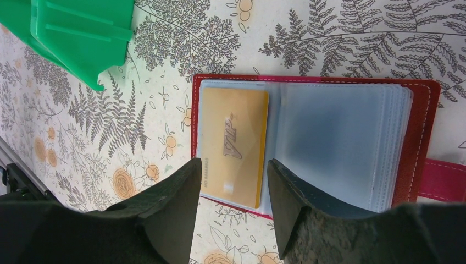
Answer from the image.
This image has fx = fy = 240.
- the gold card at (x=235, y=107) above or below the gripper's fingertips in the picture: above
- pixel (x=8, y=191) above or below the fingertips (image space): below
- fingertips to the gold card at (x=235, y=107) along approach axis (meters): 0.043
